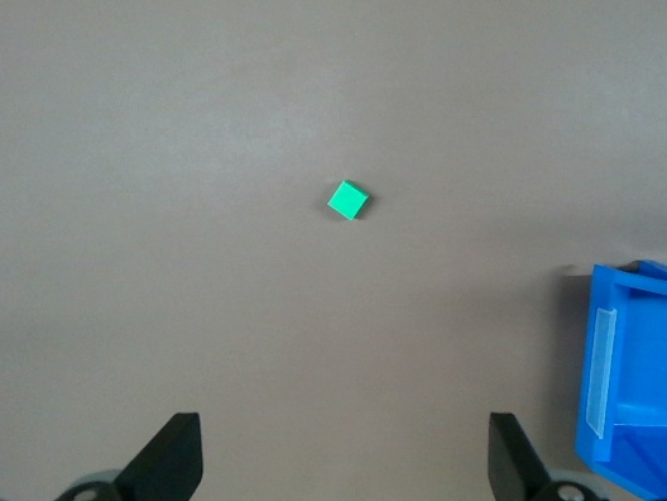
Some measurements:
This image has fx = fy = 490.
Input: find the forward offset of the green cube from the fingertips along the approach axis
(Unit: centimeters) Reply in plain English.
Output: About 41.3 cm, forward only.
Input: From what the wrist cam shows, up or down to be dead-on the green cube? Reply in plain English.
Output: Needs to go up.
